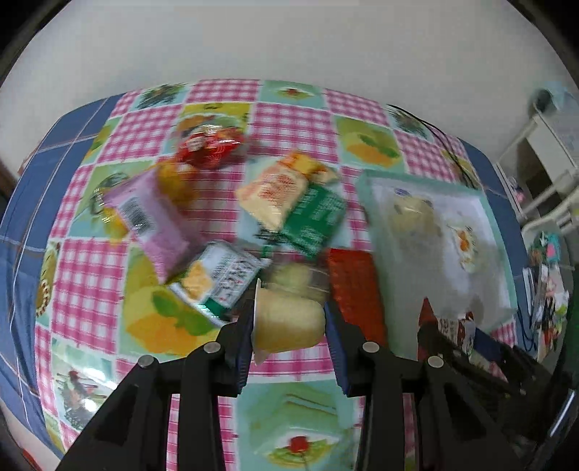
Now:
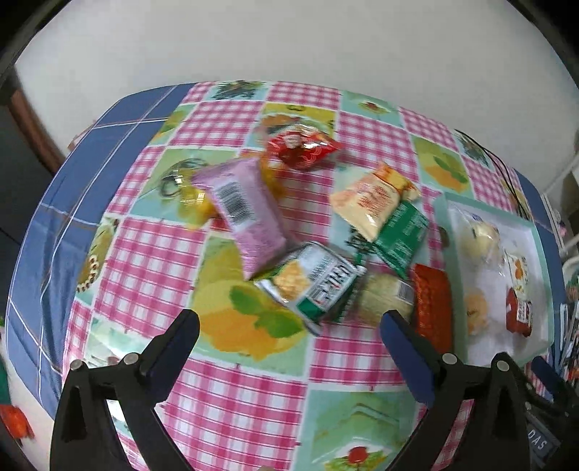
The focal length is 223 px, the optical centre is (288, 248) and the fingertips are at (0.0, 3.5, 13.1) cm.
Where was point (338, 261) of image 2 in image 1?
[240, 257]
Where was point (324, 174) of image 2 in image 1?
[234, 170]
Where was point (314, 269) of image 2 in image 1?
[215, 268]
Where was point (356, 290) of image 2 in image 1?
[264, 283]
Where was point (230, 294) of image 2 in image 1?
[152, 299]
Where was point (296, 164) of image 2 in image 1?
[203, 165]
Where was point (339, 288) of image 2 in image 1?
[241, 283]
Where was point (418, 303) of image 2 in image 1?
[334, 289]
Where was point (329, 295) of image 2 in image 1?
[232, 291]
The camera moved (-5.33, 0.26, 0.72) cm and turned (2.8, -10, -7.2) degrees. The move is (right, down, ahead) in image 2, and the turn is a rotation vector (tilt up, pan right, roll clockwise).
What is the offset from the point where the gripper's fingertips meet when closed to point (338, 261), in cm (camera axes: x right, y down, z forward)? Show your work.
Same point in image 1: (240, 257)
Lens distortion: small
Corrected for the turn = (240, 257) rotated by (-2.8, 10, 7.2) degrees = (278, 264)
Parallax in x = 278 - 338 = -60 px
Pixels from centre = 278 - 288 = -10 px
Depth = (focal length * move right - pixels from centre * move ahead) / parallax = (223 * (-5.33) - (-10) * 0.72) / (-60) = (-1188.59 - (-7.2)) / (-60) = -1181.39 / (-60) = 19.7 cm
Right of the camera: about 4.6 cm
Down from the camera: about 1.2 cm
Offset = (right, down, depth) - fingertips = (4.6, 1.2, 19.7) - (0.0, 3.5, 13.1) = (4.6, -2.3, 6.6) cm
If I closed now, would that point be between the fingertips? no
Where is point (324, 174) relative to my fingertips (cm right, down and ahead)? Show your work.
Same point in image 1: (234, 170)
Lens distortion: too large to triangulate
Depth: about 26.0 cm
Right of the camera: about 4.4 cm
Down from the camera: about -9.1 cm
Offset = (right, down, depth) - fingertips = (4.4, -9.1, 26.0) - (0.0, 3.5, 13.1) = (4.4, -12.6, 12.9) cm
If I closed now, would that point be between the fingertips? no
